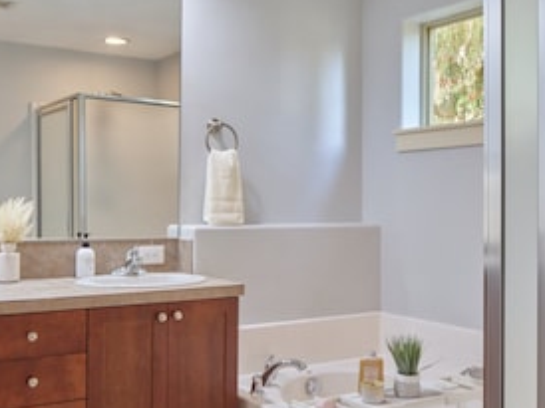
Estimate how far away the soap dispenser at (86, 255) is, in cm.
302.7
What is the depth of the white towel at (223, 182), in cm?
340.6
